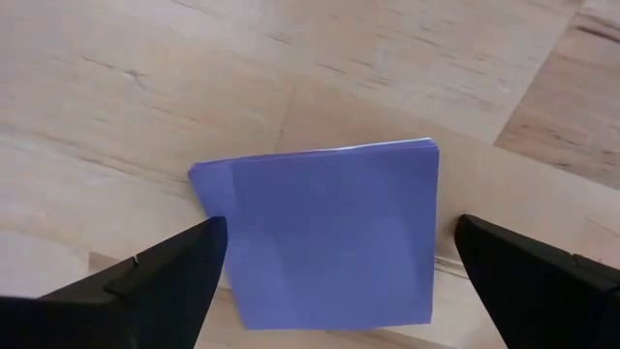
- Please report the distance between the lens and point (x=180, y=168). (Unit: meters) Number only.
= 0.099
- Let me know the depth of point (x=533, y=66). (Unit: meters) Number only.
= 0.083
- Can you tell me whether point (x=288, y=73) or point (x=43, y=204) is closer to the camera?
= point (x=288, y=73)
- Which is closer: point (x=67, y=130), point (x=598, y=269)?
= point (x=598, y=269)
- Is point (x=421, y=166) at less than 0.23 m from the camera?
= yes
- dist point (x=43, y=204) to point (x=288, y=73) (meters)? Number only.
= 0.095
